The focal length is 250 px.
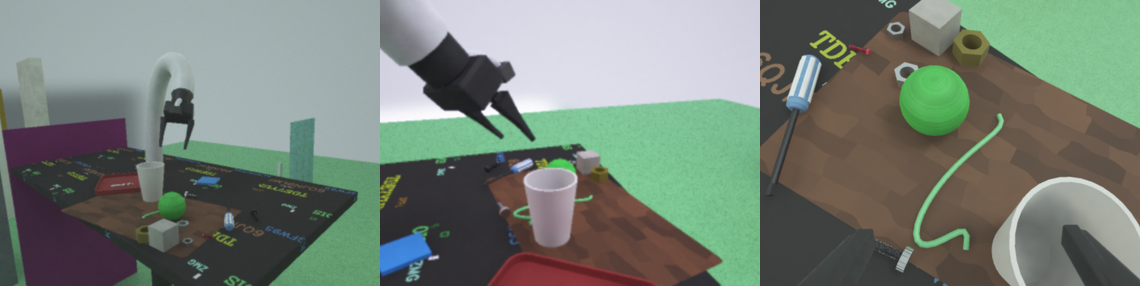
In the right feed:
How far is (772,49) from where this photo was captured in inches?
11.85

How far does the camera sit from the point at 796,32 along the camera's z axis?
1.028ft

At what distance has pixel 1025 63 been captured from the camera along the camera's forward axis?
1.438 meters

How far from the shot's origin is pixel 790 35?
1.020 feet

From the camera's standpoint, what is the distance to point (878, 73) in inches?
11.63

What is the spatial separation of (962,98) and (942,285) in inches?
6.30

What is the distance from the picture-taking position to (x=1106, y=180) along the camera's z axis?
25.6 centimetres

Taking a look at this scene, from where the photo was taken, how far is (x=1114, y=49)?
153.4cm

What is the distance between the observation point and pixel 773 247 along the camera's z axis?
0.218 meters

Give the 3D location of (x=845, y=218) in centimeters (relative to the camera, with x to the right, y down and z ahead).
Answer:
(-9.2, 6.6, 22.9)

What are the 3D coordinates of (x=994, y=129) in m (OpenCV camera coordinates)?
(0.048, -0.014, 0.269)

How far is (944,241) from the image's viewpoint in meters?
0.221

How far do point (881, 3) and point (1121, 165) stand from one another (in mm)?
361

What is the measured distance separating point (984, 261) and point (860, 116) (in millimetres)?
189

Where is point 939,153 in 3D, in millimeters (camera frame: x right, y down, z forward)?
(-11, 11, 259)
